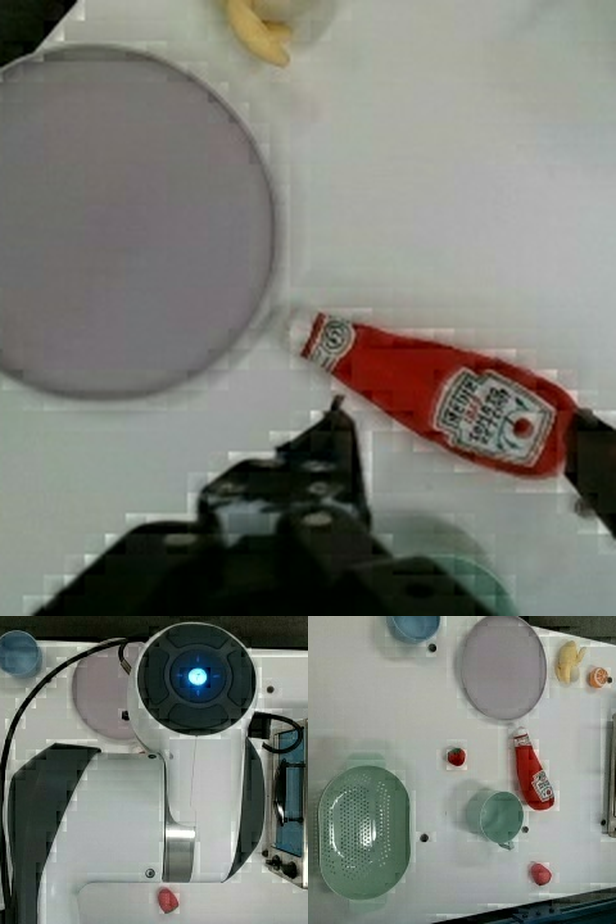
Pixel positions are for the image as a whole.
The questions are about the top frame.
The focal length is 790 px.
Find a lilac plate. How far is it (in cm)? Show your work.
Location: (96, 219)
Endpoints: (100, 47), (100, 396)
Span in pixels = 396 − 47 = 349 px
Physical span ≈ 24.0 cm
Distance = focal length × physical span / span in pixels = 790 × 24.0 / 349 = 54.3 cm
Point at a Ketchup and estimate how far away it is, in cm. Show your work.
Location: (437, 396)
Endpoints: (423, 436), (453, 346)
Span in pixels = √((453 − 423)² + (436 − 346)²) = 95 px
Physical span ≈ 6.4 cm
Distance = focal length × physical span / span in pixels = 790 × 6.4 / 95 = 53.2 cm
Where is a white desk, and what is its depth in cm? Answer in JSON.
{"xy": [527, 193], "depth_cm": 56.8}
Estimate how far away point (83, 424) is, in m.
0.566
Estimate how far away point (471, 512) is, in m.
0.564
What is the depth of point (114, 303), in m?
0.563
